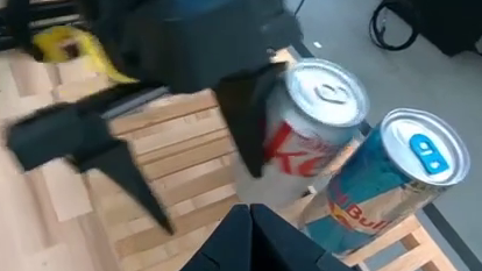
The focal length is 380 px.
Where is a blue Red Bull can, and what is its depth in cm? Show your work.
Position in the image: (392, 182)
Endpoints: (352, 155), (412, 214)
Apparent size = √((412 - 352)² + (214 - 155)²) = 84 px
Real size ≈ 4.8 cm
Distance from the camera = focal length · real size / apparent size = 380 · 4.8 / 84 = 21.7 cm
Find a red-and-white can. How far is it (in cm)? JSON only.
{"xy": [307, 121], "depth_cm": 22.5}
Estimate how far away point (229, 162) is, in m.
0.34
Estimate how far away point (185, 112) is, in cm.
36.3
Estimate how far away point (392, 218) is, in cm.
23.2
